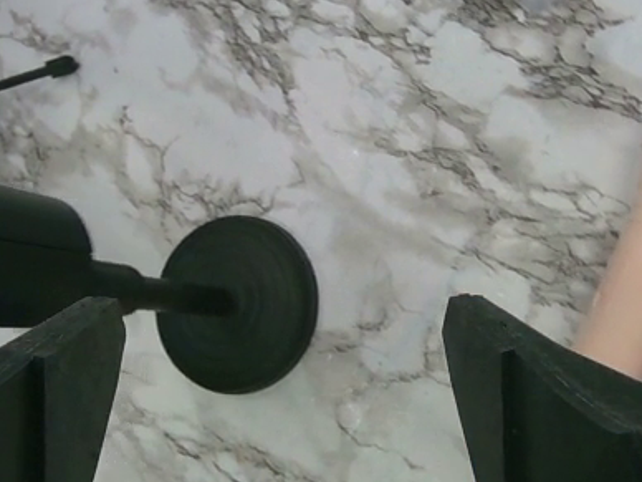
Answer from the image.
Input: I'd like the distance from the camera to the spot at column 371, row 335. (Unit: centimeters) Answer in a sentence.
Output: The camera sees the spot at column 371, row 335 at a depth of 37.4 cm.
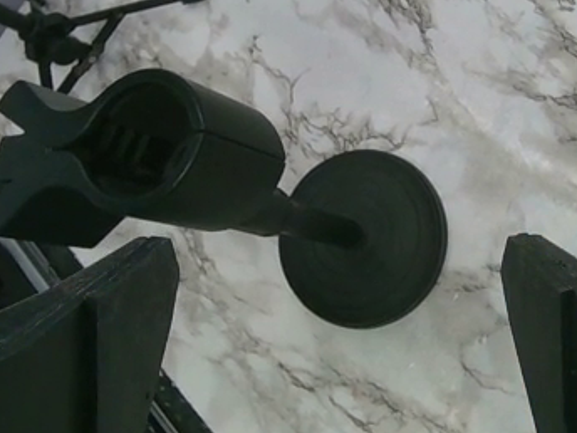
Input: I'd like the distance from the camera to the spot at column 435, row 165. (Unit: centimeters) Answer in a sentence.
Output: The camera sees the spot at column 435, row 165 at a depth of 39.6 cm.
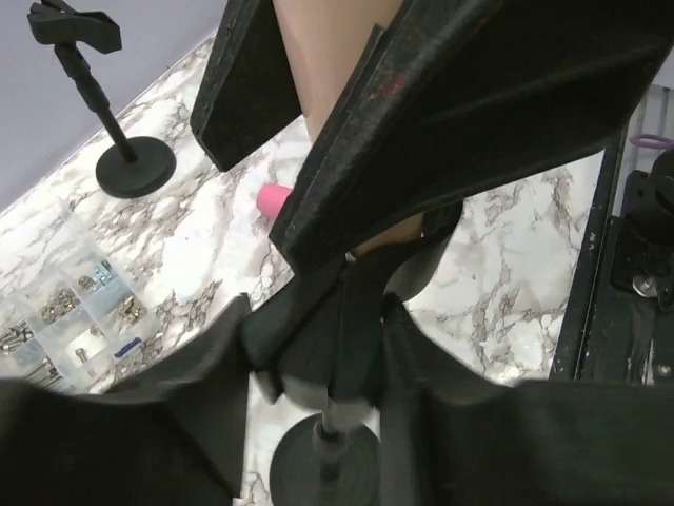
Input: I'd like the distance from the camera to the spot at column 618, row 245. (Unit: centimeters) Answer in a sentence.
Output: The camera sees the spot at column 618, row 245 at a depth of 50.7 cm.
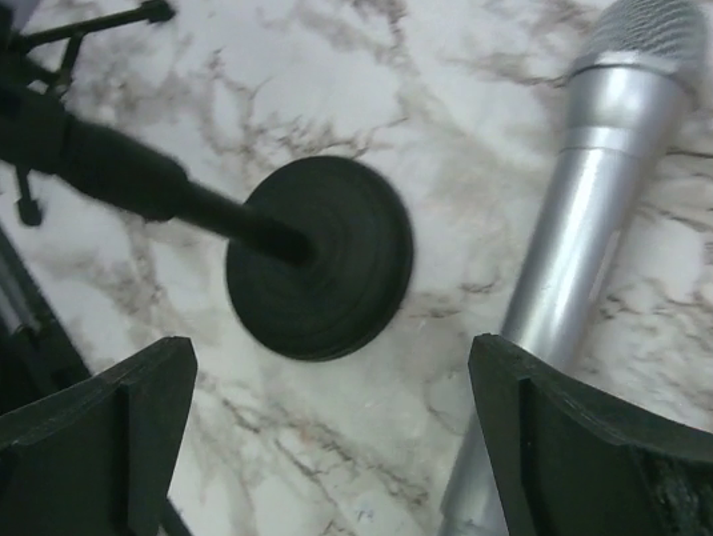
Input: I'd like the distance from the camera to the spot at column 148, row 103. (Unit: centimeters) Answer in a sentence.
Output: The camera sees the spot at column 148, row 103 at a depth of 37.7 cm.
